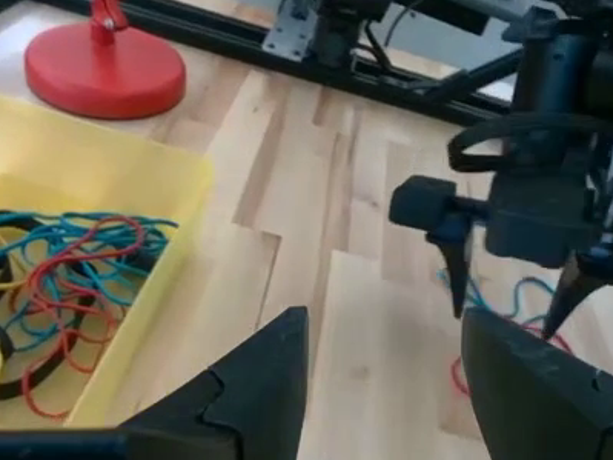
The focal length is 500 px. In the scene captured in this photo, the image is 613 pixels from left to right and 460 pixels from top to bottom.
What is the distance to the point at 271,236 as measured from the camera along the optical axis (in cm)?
41.7

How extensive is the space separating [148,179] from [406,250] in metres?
0.223

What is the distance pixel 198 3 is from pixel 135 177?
413mm

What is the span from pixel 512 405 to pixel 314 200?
38.9 cm

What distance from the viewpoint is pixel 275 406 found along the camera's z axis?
2.91 inches

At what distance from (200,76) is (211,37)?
0.236 ft

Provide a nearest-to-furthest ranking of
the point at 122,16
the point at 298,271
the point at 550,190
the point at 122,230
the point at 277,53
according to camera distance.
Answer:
1. the point at 550,190
2. the point at 122,230
3. the point at 298,271
4. the point at 122,16
5. the point at 277,53

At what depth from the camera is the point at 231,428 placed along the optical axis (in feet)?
0.192

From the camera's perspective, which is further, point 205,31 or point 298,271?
point 205,31

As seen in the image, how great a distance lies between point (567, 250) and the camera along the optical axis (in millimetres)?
258

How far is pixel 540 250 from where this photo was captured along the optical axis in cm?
26.5

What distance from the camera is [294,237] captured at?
1.384 feet

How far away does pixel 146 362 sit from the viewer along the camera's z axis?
1.028ft

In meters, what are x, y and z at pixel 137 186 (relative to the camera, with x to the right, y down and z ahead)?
(-0.129, -0.033, 0.393)

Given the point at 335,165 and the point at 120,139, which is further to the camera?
the point at 335,165

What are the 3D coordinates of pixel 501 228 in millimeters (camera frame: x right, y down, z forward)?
(110, -1, 274)

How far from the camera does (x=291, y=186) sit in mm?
469

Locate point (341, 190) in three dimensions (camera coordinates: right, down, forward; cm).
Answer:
(3.5, -3.8, 48.3)

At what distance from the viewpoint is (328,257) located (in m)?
0.414

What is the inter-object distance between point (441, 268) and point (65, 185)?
12.43 inches

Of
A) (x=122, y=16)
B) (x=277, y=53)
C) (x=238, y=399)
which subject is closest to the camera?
(x=238, y=399)

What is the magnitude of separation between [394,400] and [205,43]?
0.482m
